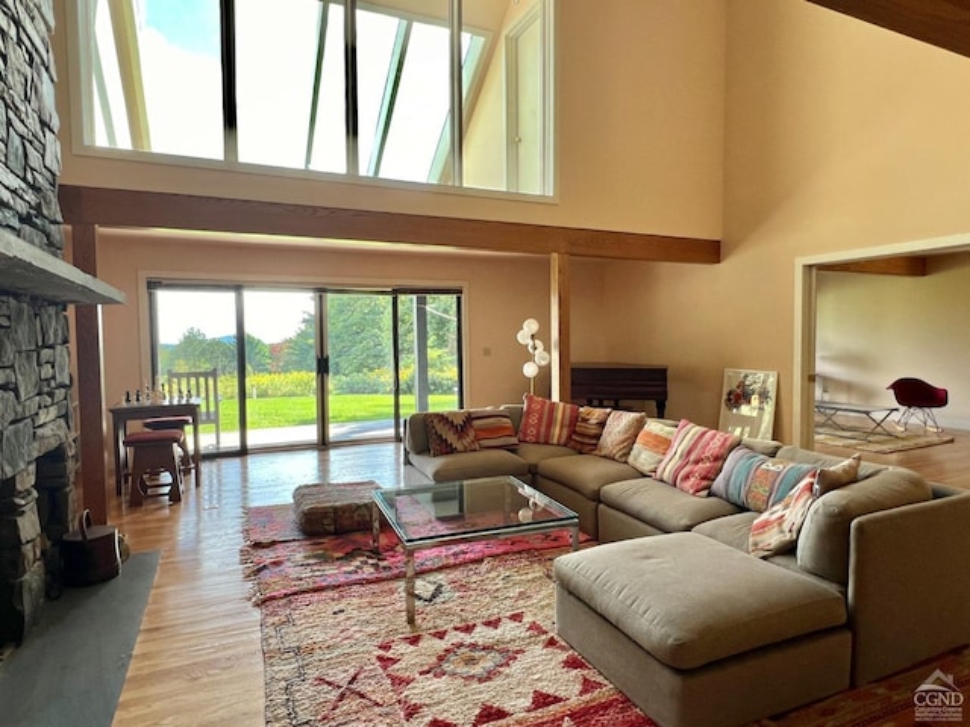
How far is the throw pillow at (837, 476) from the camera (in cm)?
236.1
